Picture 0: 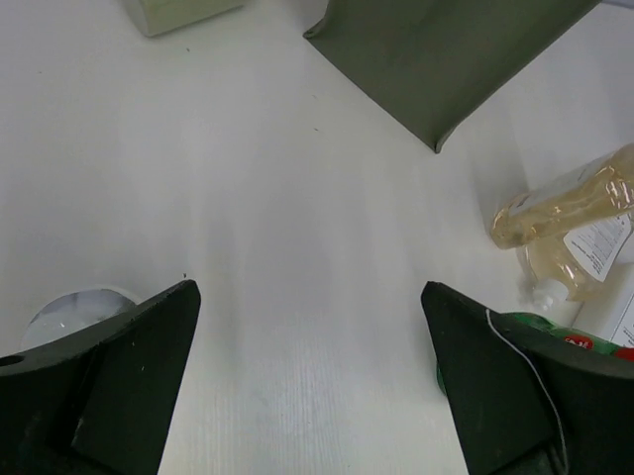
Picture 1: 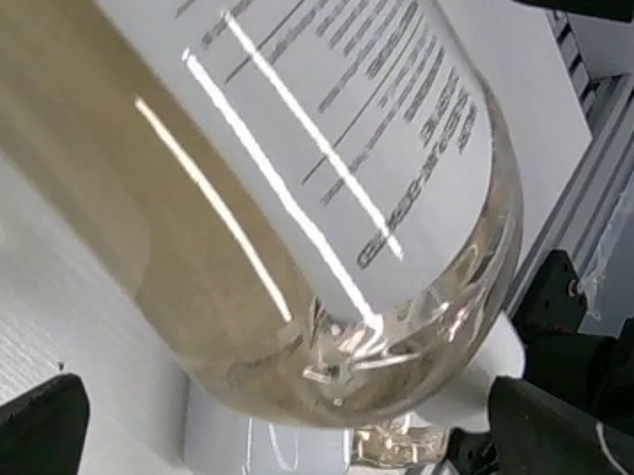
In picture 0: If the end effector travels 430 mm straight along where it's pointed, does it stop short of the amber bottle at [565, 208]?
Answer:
no
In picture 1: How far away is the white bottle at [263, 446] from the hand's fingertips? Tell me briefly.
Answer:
The gap is 155 mm.
